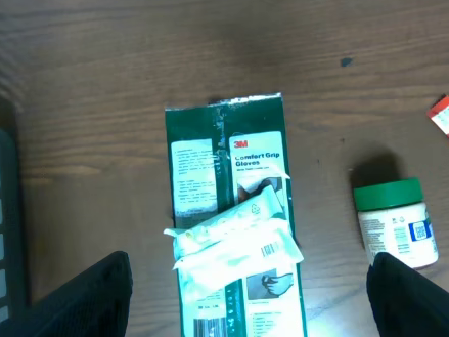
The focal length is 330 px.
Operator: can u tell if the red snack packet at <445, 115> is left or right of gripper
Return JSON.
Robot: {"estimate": "right"}
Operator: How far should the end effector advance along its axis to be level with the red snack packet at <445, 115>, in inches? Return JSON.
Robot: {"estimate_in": 11.5}
